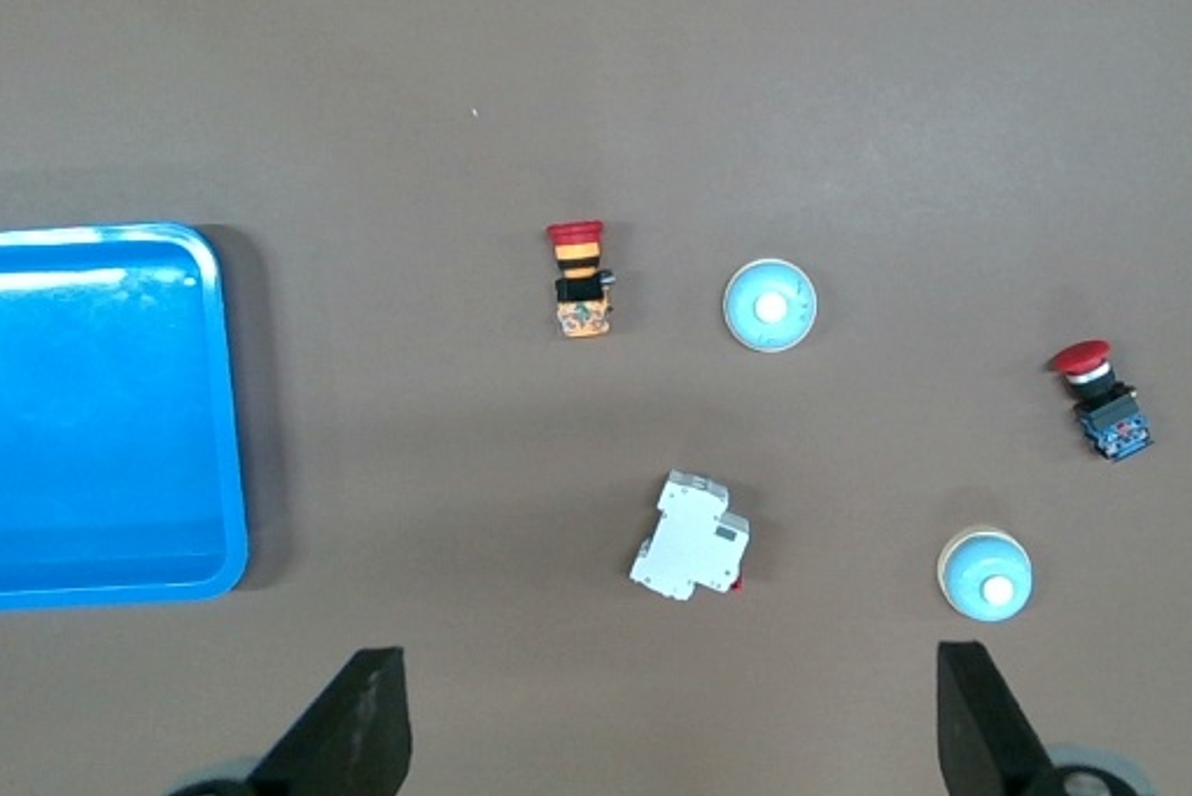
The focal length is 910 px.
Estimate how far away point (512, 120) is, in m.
0.628
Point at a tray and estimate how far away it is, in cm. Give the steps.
Location: (110, 482)
Edges: (96, 226), (115, 604)
Size in pixels = √((115 - 96)² + (604 - 226)²) = 378 px
Actual size ≈ 26.5 cm
Depth = focal length · actual size / size in pixels = 910 · 26.5 / 378 = 63.8 cm
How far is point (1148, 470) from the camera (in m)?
0.640
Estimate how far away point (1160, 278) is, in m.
0.628
